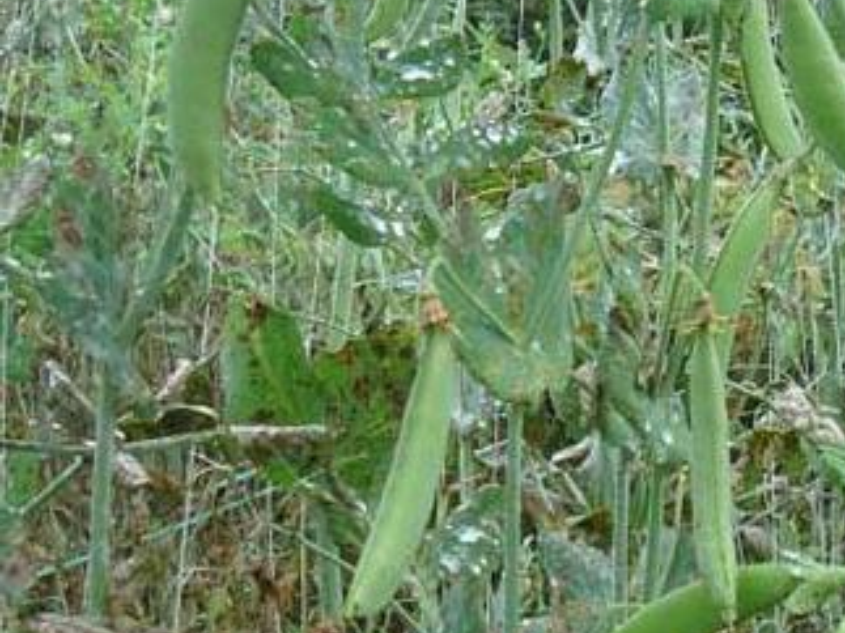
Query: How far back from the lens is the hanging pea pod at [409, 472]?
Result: 0.699 metres, roughly.
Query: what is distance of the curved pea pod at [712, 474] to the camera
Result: Maybe 0.750 metres.
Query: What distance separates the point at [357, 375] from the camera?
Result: Approximately 0.876 metres.
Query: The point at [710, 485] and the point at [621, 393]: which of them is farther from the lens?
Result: The point at [621, 393] is further away.
